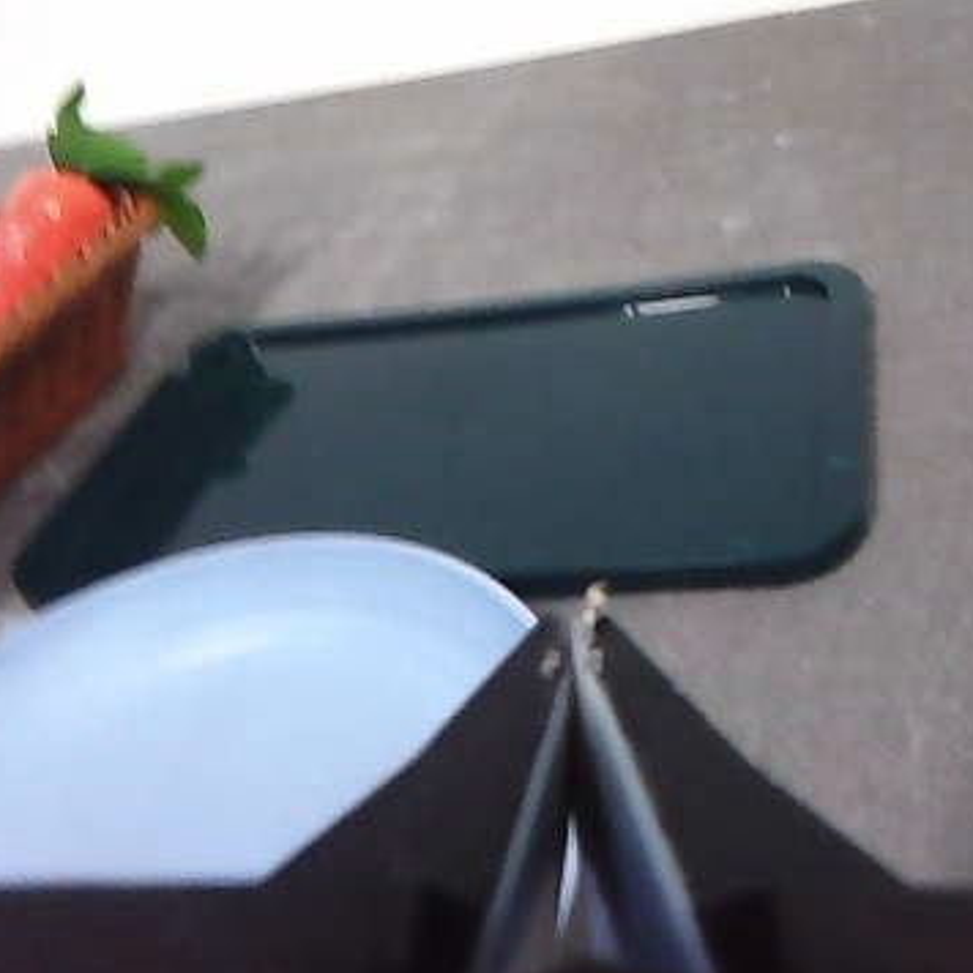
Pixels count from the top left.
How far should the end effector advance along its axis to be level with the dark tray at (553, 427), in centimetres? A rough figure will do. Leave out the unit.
26
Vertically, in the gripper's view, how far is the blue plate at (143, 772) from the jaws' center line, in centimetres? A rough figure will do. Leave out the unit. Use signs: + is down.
+13
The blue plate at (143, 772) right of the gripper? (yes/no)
No
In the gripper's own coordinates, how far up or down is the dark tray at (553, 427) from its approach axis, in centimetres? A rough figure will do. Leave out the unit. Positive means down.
+8
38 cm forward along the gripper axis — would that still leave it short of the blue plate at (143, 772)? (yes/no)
No
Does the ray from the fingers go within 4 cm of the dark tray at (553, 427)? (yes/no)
No
